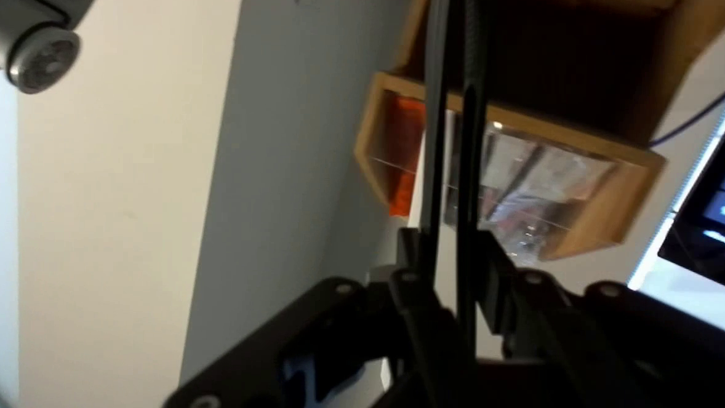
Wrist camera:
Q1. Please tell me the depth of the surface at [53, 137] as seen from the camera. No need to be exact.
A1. Around 94 centimeters.

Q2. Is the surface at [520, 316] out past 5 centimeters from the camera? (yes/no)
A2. yes

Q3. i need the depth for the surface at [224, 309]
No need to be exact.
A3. It's 94 centimeters away.

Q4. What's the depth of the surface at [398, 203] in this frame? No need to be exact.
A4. It's 44 centimeters away.

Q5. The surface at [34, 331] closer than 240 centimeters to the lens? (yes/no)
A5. yes

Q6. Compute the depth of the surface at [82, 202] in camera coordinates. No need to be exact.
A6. Looks like 94 centimeters.

